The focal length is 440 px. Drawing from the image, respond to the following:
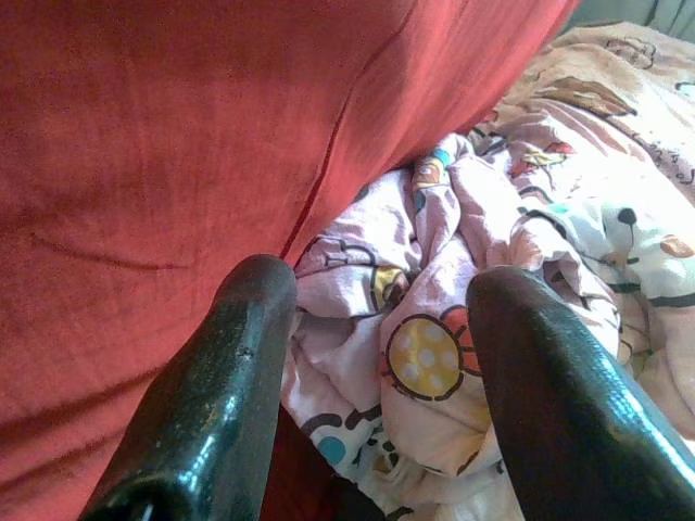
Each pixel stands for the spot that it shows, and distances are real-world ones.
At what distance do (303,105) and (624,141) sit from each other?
2.567 ft

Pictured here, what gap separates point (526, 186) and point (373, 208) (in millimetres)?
306

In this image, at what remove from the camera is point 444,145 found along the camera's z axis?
58.1 centimetres

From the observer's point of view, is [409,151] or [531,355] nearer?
[531,355]

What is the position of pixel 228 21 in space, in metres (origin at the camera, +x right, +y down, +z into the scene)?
(-0.029, -0.057, 0.104)

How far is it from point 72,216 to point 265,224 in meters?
0.104

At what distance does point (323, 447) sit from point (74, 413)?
24.0cm

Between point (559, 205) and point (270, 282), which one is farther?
point (559, 205)

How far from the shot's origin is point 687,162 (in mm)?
694

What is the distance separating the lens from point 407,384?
0.350 m

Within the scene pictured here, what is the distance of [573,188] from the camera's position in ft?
2.063

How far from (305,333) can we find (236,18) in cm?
31.5

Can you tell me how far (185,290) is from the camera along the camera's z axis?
0.177 metres

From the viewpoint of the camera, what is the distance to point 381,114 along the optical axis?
229 mm

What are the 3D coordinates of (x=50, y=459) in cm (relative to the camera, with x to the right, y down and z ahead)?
(-11.4, 7.6, 16.6)

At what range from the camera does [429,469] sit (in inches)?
13.22

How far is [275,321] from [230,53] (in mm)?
74

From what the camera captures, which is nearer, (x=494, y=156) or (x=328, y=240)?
(x=328, y=240)

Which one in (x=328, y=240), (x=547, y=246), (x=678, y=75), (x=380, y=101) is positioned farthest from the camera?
(x=678, y=75)

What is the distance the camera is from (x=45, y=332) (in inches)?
4.85

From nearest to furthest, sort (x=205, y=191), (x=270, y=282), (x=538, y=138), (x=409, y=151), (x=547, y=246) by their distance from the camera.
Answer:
(x=270, y=282), (x=205, y=191), (x=547, y=246), (x=409, y=151), (x=538, y=138)

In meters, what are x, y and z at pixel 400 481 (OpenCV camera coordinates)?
(0.045, 0.194, 0.380)

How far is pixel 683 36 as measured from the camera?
1259 mm
